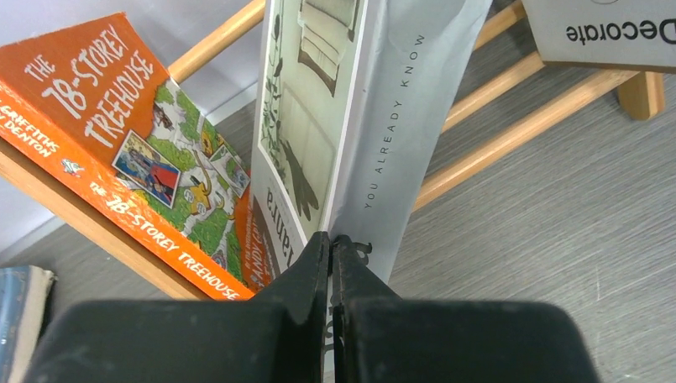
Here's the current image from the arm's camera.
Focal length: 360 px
The camera is separated from point (20,225) by 44 centimetres.
The distance between the camera and point (259,269) comes out to 25 centimetres.
In this photo, of point (26,109) and point (382,58), the one closer to the camera is point (382,58).
The photo places point (631,378) at a depth of 28 centimetres.
The range from the camera to point (560,235) is 30 centimetres.
The estimated distance from point (608,174) to point (259,269) is 29 centimetres.
